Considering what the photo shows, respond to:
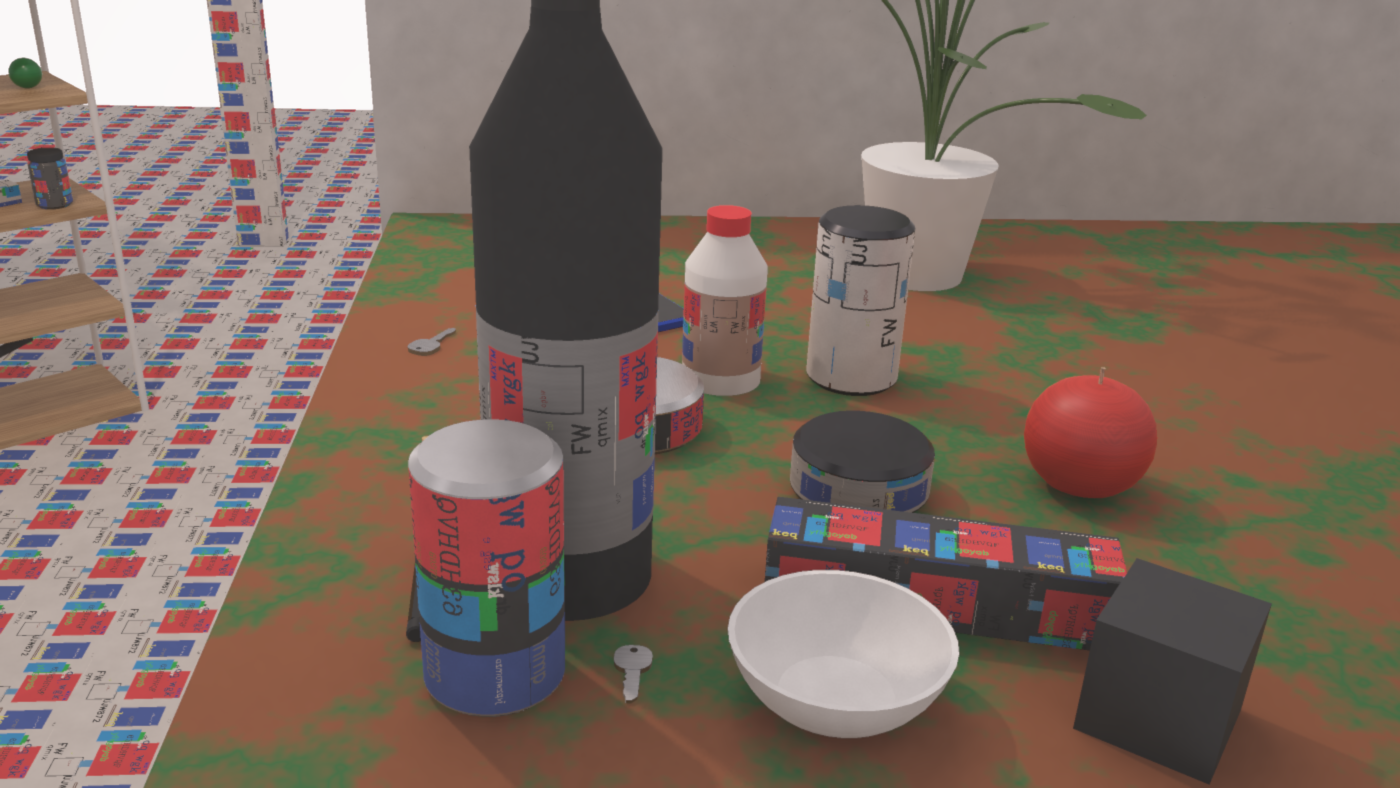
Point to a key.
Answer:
(429, 344)

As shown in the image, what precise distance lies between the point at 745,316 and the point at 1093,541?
0.302m

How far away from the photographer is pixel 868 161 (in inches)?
41.50

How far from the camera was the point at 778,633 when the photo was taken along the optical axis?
605mm

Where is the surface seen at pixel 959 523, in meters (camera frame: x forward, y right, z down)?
(0.651, 0.136, 0.068)

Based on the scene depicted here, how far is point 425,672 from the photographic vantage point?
22.48 inches

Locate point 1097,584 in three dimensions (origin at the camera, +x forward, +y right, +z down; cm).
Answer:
(61.0, 19.4, 9.3)

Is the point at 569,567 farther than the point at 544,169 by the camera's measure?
Yes

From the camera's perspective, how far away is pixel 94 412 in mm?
2561

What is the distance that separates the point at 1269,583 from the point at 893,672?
0.243m

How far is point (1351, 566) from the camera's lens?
2.322 feet

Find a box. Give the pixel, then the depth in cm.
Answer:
[959,566], 61.9 cm

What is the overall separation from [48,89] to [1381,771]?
97.25 inches

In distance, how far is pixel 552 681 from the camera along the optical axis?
0.573 m

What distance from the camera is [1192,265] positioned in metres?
1.165

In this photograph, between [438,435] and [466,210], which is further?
[466,210]

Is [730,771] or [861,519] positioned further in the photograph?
[861,519]

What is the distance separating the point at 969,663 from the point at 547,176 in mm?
311

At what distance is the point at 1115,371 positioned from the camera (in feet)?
3.081
